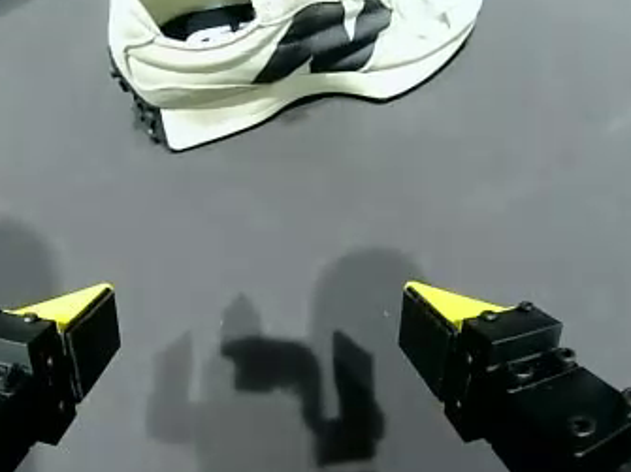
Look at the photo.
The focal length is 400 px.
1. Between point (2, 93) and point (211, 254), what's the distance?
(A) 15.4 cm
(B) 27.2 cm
(B) 27.2 cm
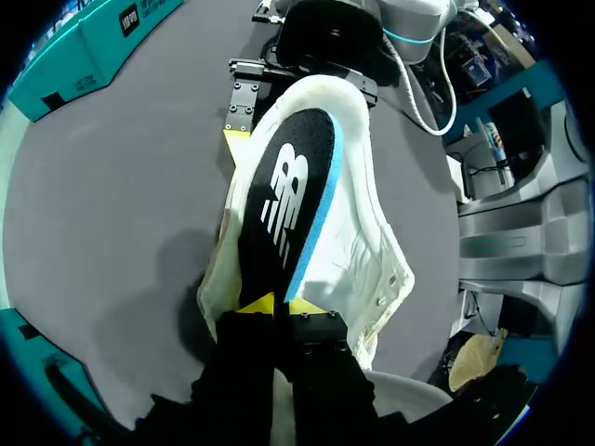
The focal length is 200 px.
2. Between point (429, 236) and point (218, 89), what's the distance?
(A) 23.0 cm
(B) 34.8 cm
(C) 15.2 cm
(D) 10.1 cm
(B) 34.8 cm
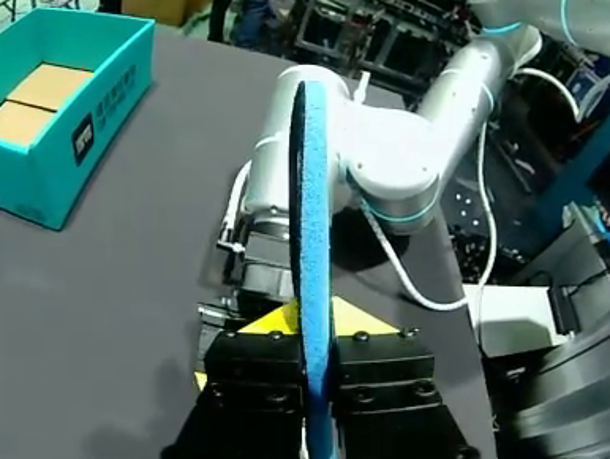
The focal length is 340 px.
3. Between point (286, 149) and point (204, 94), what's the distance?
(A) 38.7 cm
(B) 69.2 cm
(A) 38.7 cm
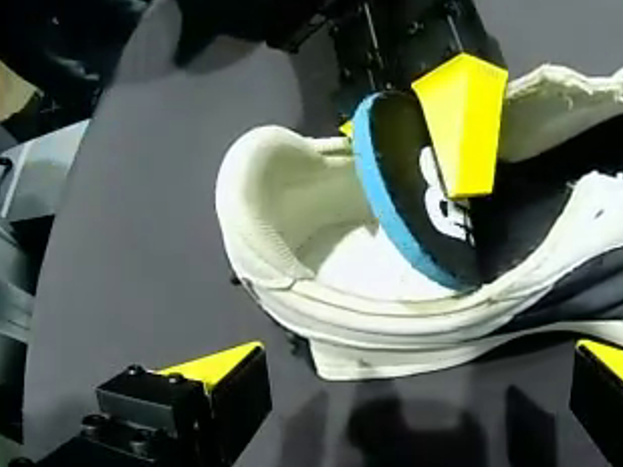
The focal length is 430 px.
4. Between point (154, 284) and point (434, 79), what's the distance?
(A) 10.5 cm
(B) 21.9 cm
(B) 21.9 cm
